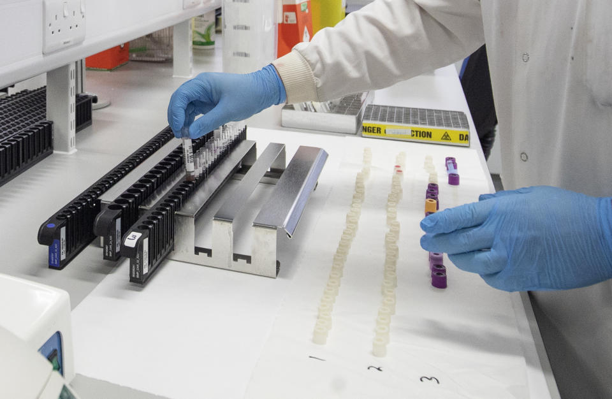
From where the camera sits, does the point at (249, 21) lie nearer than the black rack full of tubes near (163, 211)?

No

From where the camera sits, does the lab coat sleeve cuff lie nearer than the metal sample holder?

No

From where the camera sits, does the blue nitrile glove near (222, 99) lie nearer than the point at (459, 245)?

No

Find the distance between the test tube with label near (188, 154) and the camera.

1125 mm

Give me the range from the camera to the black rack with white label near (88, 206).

1043 mm

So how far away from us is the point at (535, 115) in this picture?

1100 mm

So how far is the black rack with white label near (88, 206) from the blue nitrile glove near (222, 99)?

245 mm

